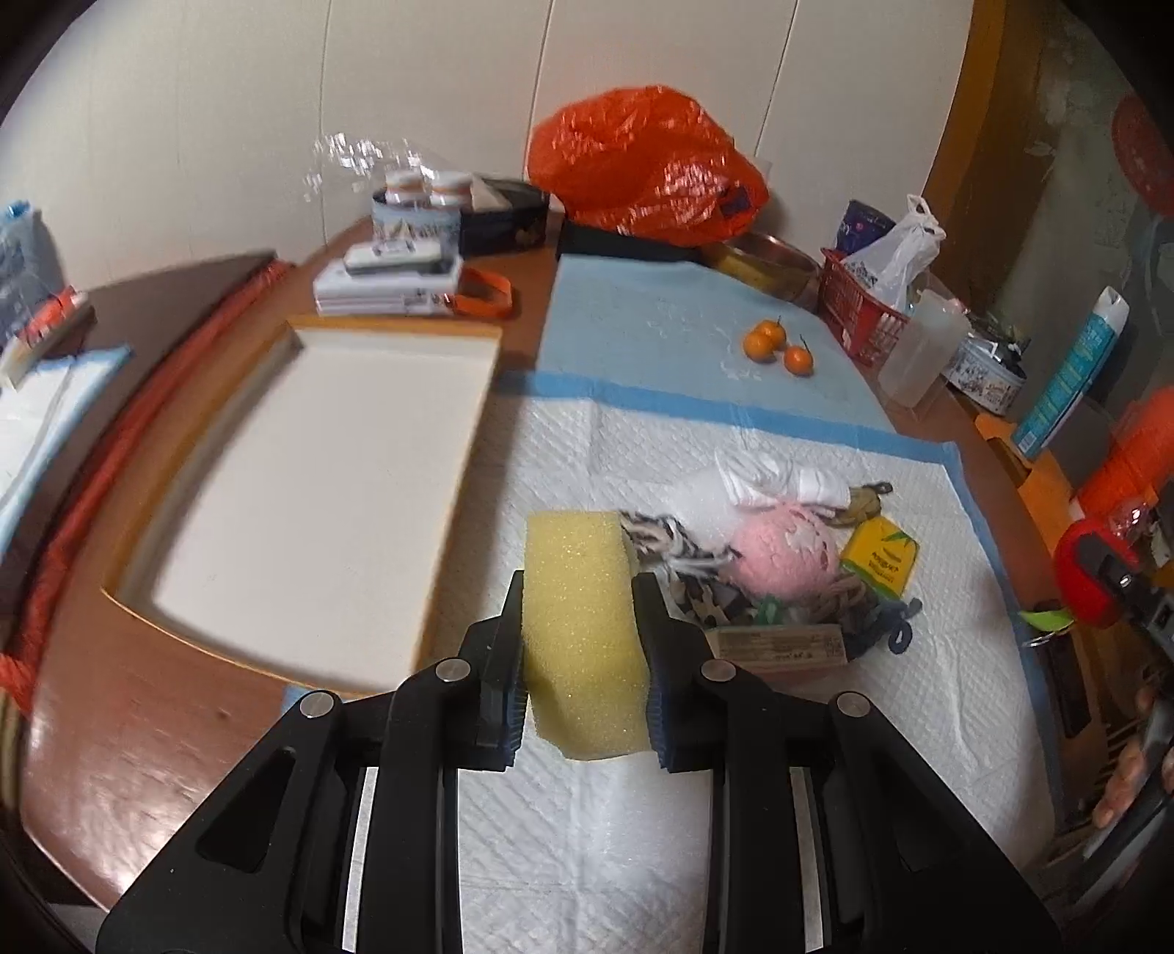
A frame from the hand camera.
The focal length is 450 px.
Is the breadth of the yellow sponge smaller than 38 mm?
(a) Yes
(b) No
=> (a)
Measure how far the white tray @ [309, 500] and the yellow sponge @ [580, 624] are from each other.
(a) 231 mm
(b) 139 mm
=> (a)
